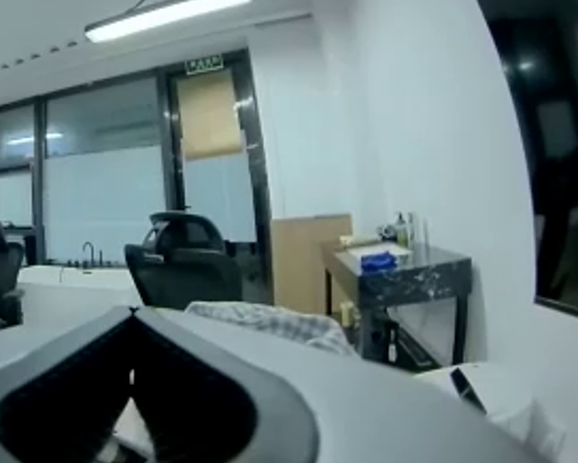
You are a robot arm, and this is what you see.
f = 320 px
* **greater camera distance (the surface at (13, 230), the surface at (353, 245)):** surface at (13, 230)
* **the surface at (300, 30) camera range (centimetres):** 258
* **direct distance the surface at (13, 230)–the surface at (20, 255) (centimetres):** 199
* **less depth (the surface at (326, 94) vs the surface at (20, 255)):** surface at (20, 255)
